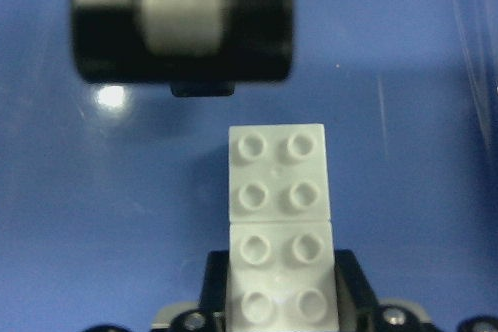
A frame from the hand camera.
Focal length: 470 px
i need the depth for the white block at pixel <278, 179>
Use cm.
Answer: 14.8 cm
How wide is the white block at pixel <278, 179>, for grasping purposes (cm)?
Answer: 3.1 cm
